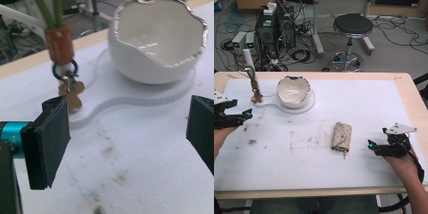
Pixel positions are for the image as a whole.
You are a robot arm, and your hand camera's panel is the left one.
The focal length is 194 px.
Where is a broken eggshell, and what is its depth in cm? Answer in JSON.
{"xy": [159, 40], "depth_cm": 32.4}
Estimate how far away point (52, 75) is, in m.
0.342
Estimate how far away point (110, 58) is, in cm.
34.7
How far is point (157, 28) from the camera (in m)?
0.325
